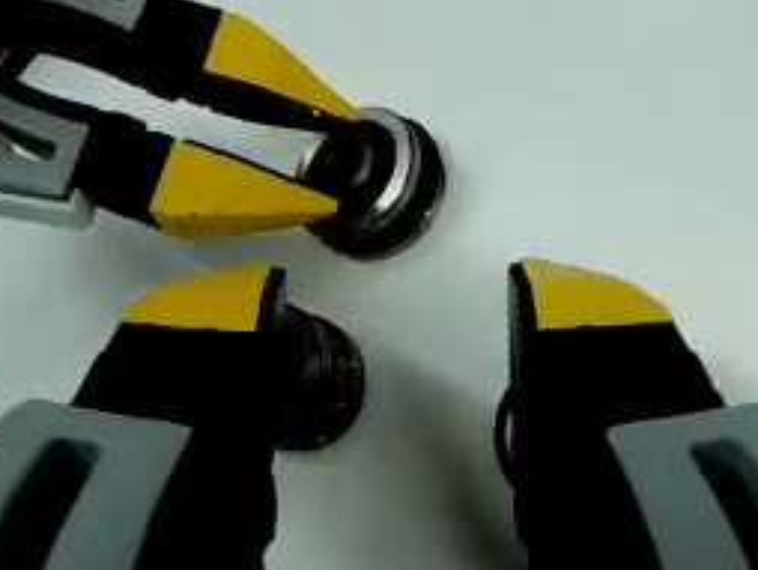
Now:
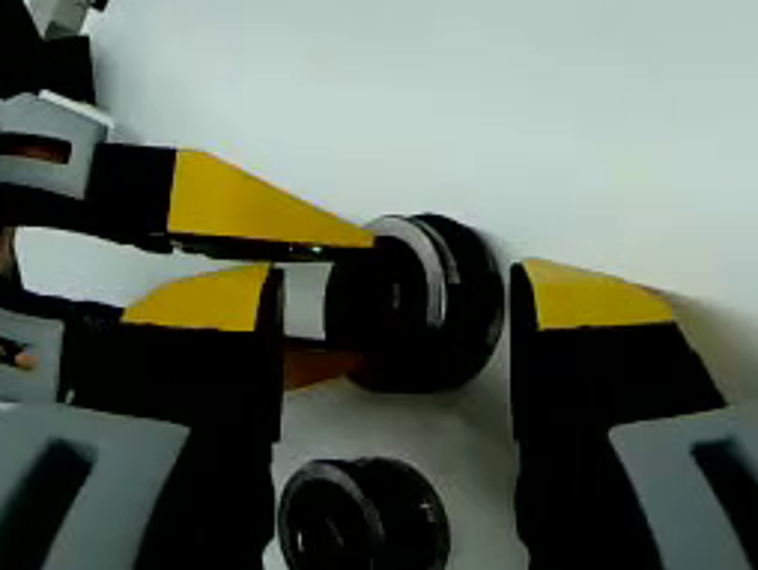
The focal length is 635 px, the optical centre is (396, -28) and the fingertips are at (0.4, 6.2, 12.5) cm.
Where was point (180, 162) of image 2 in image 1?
[224, 22]
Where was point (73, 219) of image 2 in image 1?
[100, 55]
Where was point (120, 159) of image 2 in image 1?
[169, 8]
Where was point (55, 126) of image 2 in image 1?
out of view
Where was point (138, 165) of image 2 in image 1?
[184, 17]
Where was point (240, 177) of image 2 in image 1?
[276, 48]
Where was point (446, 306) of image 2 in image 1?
[400, 193]
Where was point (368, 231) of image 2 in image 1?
[359, 113]
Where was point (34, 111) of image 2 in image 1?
out of view
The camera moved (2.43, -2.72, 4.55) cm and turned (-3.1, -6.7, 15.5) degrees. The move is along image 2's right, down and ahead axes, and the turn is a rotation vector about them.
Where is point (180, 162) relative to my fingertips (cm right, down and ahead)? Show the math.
Match in image 1: (224, 22)
Lens distortion: too large to triangulate
Depth by eye: about 13.2 cm
Right of the camera: about -4.8 cm
Down from the camera: about 4.3 cm
Offset = (right, down, depth) - fingertips = (-4.8, 4.3, 13.2) - (0.4, 6.2, 12.5) = (-5.2, -1.9, 0.7) cm
Between the fingers? no
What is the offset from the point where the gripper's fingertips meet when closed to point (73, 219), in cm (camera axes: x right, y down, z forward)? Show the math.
Match in image 1: (100, 55)
Lens distortion: too large to triangulate
Depth by eye: about 13.4 cm
Right of the camera: about -8.0 cm
Down from the camera: about 6.1 cm
Offset = (right, down, depth) - fingertips = (-8.0, 6.1, 13.4) - (0.4, 6.2, 12.5) = (-8.4, -0.1, 0.9) cm
Between the fingers? no
